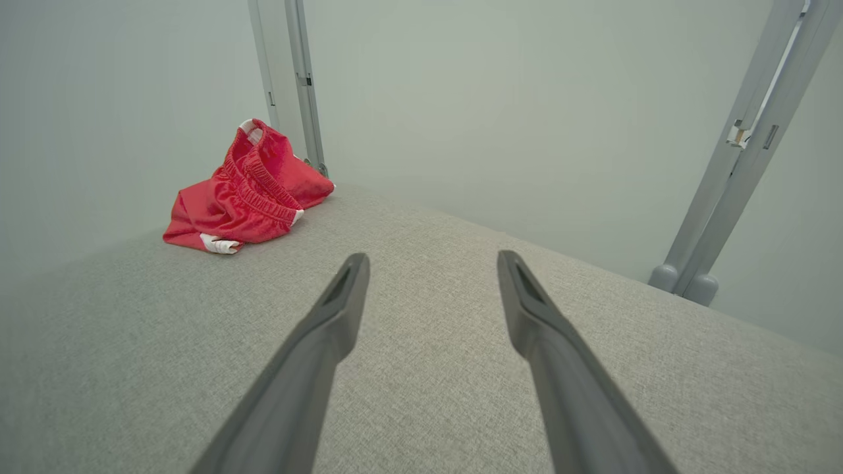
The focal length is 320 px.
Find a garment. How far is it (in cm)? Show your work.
Position in the image: (241, 208)
Endpoints: (197, 249), (292, 152)
Size in the image = √((292 − 197)² + (249 − 152)²) = 136 px
True size ≈ 17.0 cm
Distance from the camera = focal length × true size / size in the image = 320 × 17.0 / 136 = 40.0 cm
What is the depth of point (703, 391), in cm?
21.5
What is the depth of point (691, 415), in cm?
19.9
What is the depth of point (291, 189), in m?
0.432
